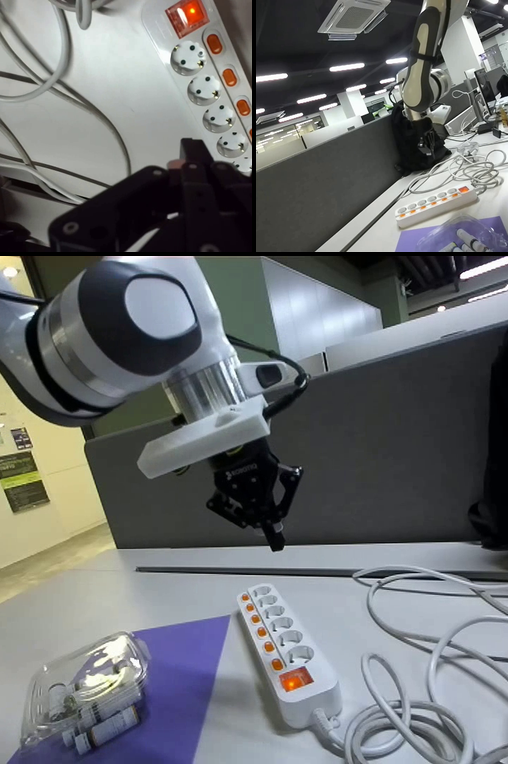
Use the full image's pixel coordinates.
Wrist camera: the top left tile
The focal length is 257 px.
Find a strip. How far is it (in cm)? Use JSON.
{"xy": [157, 24], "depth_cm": 27.0}
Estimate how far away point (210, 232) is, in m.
0.076
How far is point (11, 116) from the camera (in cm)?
39.5
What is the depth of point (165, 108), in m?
0.356
